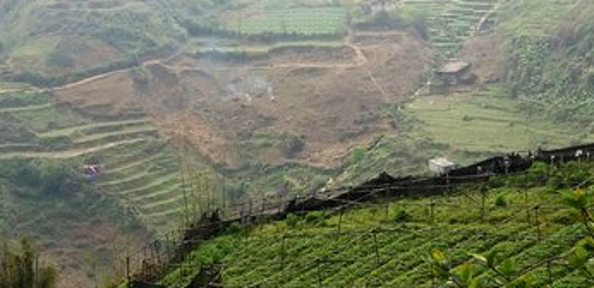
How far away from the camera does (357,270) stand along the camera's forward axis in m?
25.5

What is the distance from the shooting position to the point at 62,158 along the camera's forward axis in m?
62.3

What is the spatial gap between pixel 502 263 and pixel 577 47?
69547mm

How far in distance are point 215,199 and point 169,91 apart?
2196cm

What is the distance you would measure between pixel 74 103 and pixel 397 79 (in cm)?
2322

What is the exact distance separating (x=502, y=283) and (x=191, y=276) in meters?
24.7

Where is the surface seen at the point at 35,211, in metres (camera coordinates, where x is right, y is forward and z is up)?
(-14.76, 58.90, -3.83)

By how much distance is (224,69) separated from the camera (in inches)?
3128

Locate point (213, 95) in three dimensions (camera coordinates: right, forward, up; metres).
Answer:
(-6.05, 76.23, 3.55)

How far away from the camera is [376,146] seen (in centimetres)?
6501

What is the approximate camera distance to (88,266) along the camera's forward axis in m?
53.9

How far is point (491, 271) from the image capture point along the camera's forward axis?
524cm

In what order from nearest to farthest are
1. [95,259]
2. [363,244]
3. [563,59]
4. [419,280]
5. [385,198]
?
[419,280], [363,244], [385,198], [95,259], [563,59]

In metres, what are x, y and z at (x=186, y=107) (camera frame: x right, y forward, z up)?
(-7.85, 74.42, 2.62)

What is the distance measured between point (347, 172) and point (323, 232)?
32888 mm

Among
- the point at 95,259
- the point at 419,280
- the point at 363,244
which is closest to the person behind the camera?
the point at 419,280

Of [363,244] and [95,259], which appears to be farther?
[95,259]

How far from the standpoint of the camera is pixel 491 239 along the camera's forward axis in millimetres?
24645

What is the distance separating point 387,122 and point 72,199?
21417 mm

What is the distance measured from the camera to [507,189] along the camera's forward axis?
30.8 metres

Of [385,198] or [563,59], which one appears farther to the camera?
[563,59]

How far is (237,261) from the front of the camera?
29.3 m

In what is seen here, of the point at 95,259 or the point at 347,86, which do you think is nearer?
the point at 95,259
